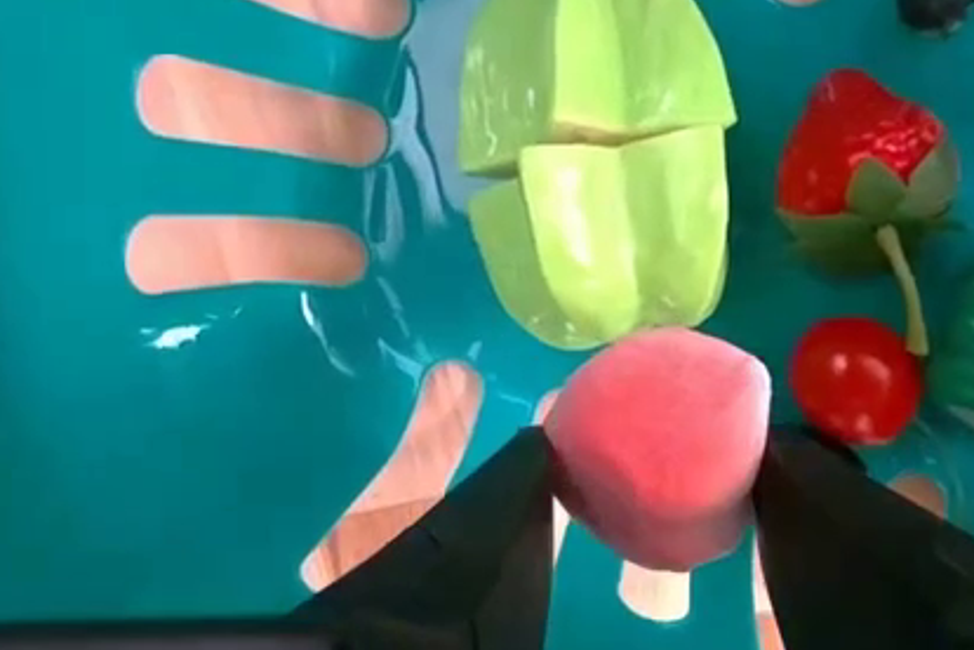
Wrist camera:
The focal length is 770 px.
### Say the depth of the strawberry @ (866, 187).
125 millimetres.

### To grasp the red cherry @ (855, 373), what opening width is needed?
24 millimetres.

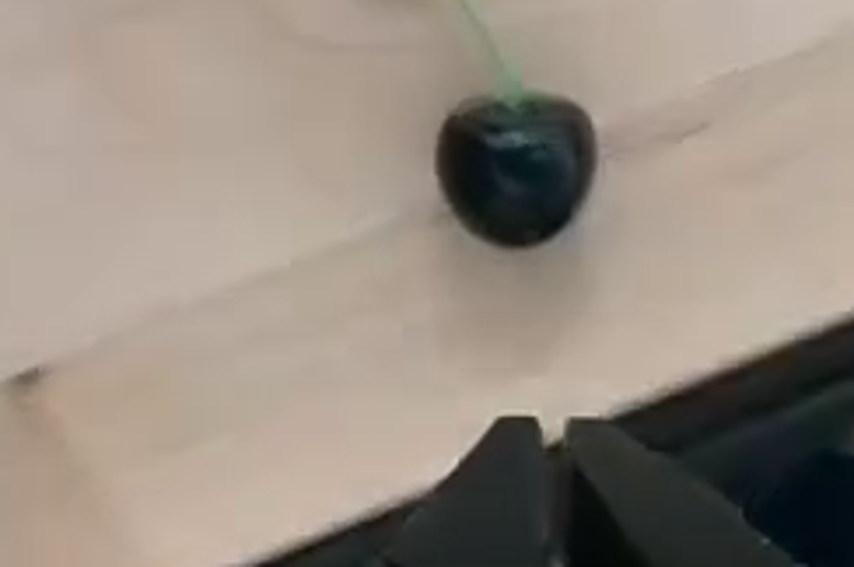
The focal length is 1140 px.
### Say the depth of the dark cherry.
180 millimetres.

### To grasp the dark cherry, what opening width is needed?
25 millimetres.

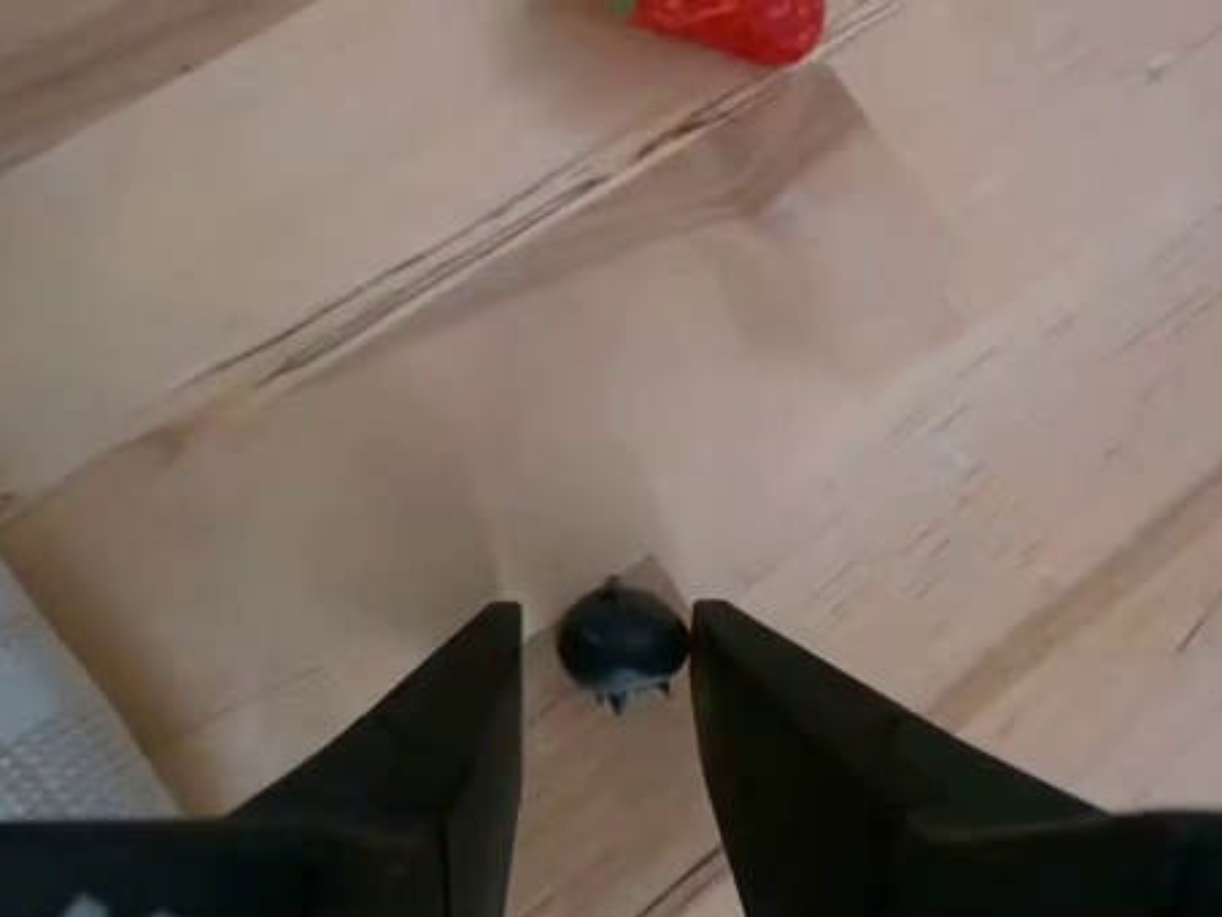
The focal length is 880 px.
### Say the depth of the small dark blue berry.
106 millimetres.

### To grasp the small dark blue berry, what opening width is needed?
15 millimetres.

